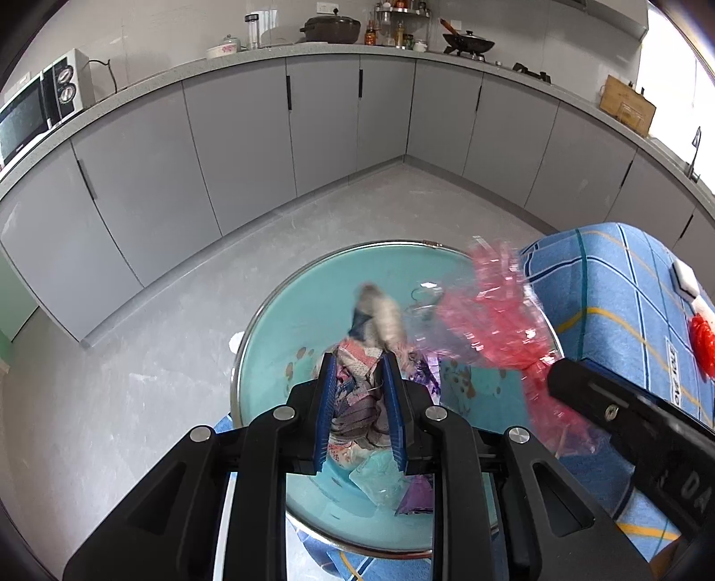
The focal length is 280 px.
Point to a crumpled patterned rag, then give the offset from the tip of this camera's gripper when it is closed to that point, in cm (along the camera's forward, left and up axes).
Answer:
[380, 322], offset (-0.4, -1.1, 2.2)

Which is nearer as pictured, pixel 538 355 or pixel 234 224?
pixel 538 355

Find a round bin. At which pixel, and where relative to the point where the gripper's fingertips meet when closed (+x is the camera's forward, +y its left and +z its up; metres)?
[277, 313], offset (0.054, 0.055, 0.022)

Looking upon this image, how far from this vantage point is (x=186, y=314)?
2.879 feet

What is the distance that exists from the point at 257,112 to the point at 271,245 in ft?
1.825

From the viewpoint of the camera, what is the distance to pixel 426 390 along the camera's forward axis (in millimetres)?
93

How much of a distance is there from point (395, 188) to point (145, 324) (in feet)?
4.584

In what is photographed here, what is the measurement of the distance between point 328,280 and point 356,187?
135.3 centimetres

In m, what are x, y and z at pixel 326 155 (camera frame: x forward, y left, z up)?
(1.175, 0.148, 0.653)

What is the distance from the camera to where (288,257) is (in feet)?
3.544

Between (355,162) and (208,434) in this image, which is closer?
(208,434)

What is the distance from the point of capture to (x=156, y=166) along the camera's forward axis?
2.088 feet

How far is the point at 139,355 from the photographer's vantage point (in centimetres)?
75.0

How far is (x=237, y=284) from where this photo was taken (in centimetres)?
97.8

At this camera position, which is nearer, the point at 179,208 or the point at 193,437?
the point at 193,437

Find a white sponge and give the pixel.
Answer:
(686,277)

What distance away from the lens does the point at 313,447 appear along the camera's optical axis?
0.223ft

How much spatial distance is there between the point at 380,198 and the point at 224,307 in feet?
3.085

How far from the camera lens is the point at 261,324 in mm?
170

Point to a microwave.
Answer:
(31, 112)

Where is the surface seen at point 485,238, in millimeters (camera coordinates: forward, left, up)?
(1220, -615, 271)
